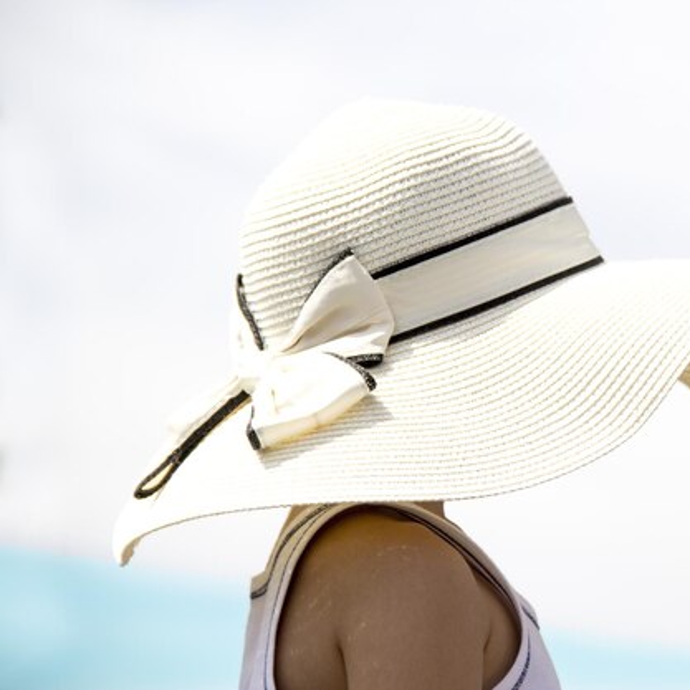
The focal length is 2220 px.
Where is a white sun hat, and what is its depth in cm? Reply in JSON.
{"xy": [450, 328], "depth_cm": 129.5}
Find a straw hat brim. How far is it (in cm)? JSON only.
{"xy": [520, 389], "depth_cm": 125.5}
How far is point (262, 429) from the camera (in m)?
1.24
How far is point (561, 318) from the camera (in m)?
1.29
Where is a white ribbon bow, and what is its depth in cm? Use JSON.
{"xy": [316, 356], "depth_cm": 126.7}
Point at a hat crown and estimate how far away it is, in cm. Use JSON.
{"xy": [383, 194], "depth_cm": 127.8}
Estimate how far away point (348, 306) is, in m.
1.27
